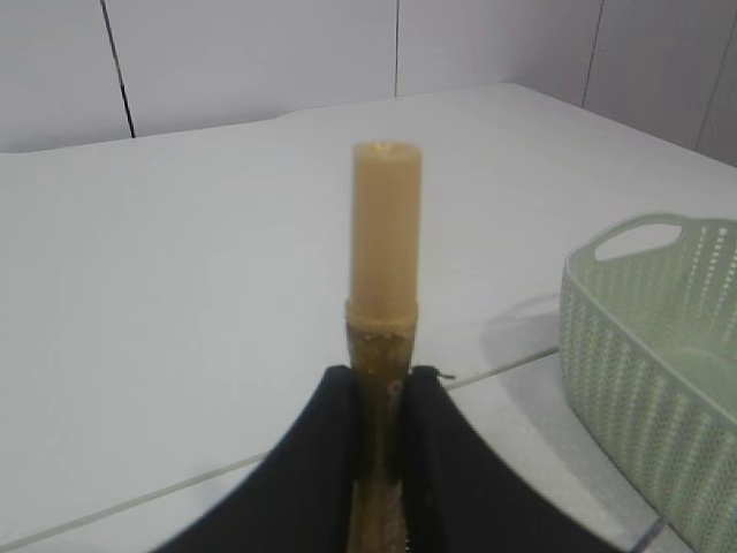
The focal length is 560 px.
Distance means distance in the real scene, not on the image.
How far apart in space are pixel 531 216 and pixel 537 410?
26.0 centimetres

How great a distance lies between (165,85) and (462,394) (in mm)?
620

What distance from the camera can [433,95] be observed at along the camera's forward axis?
918mm

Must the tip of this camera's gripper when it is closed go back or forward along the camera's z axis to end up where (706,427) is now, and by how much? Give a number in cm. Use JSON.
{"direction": "forward", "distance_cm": 11.3}

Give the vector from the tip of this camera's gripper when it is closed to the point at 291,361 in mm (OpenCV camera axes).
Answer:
(-54, 38, 264)

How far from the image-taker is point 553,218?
1.835 ft

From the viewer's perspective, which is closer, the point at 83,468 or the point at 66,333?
the point at 83,468

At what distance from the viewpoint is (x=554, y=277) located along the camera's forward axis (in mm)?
472

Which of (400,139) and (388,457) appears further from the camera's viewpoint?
(400,139)

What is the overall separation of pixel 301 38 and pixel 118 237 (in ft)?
1.42

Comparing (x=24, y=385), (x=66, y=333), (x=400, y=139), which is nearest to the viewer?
(x=24, y=385)

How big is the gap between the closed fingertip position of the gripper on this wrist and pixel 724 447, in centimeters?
18.0

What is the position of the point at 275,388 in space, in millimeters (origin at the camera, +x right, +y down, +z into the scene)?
(-59, 84, 363)

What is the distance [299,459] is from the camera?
83mm

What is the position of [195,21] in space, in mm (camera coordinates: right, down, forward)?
(-228, -310, 749)

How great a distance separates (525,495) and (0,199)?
67.1cm

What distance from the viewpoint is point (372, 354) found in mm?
104

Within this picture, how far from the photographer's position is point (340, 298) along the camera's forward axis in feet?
1.46

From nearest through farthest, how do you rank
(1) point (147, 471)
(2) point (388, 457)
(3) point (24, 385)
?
1. (2) point (388, 457)
2. (1) point (147, 471)
3. (3) point (24, 385)

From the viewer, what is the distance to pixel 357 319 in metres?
0.10

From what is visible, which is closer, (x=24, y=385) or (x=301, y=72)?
(x=24, y=385)

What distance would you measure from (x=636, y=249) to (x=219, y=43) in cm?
58.8

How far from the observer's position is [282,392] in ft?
1.18

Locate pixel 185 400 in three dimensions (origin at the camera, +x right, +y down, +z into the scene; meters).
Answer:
(-0.114, 0.089, 0.355)

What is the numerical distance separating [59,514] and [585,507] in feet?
0.88

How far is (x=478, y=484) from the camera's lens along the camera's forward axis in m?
0.08

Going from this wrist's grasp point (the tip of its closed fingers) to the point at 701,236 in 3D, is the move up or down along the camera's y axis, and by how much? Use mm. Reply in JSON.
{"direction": "up", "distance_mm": 45}
